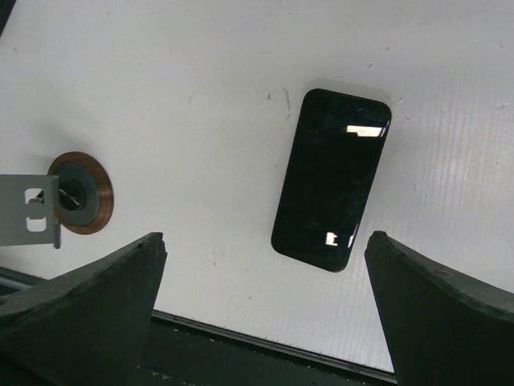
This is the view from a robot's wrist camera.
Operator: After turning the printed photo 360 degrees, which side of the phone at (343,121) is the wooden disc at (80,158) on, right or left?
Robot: Left.
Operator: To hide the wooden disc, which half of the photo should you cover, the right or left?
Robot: Left.
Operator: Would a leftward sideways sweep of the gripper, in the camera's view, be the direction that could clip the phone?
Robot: No.
